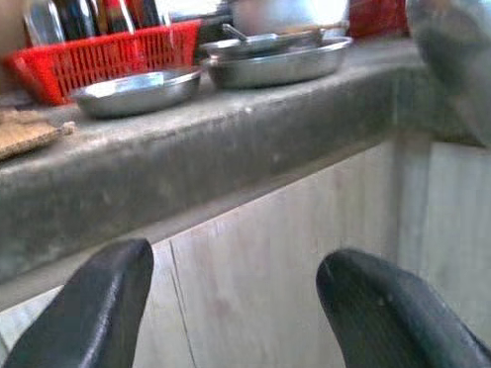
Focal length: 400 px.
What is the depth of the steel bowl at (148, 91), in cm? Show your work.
True size ≈ 12.8 cm
Edges: (79, 106), (198, 82)
Apparent size = √((198 − 79)² + (106 − 82)²) = 121 px
Distance from the camera = focal length × true size / apparent size = 400 × 12.8 / 121 = 42.3 cm
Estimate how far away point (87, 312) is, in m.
0.066
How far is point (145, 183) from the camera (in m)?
0.328
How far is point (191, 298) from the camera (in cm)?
39.4
